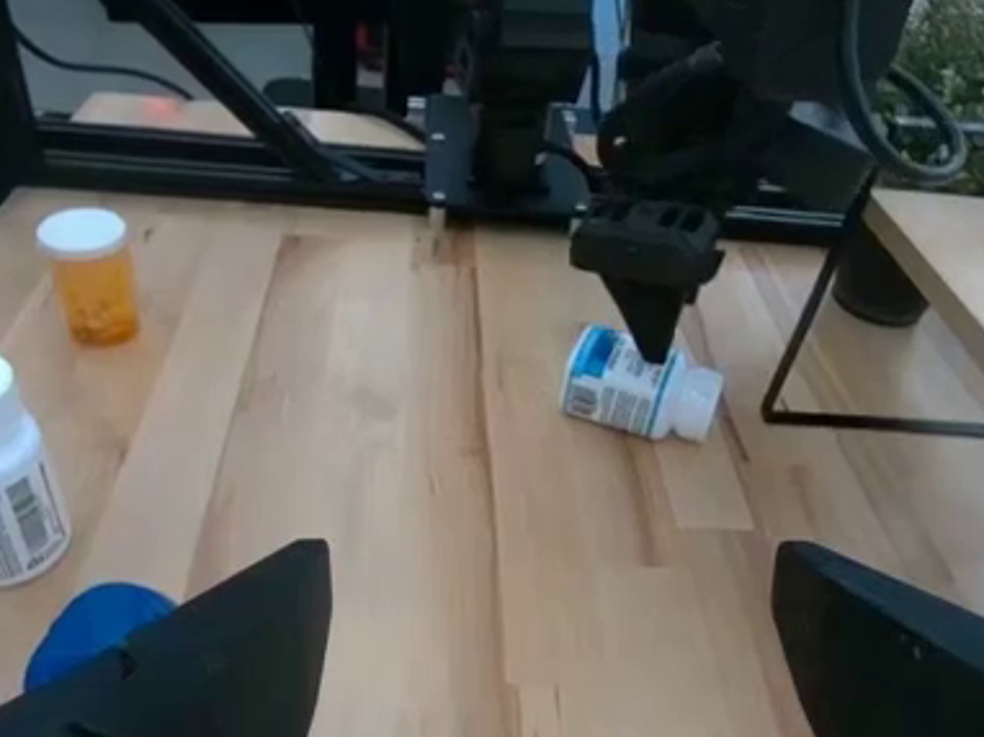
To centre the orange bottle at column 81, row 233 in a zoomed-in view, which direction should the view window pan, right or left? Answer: left
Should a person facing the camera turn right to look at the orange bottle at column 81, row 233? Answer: yes
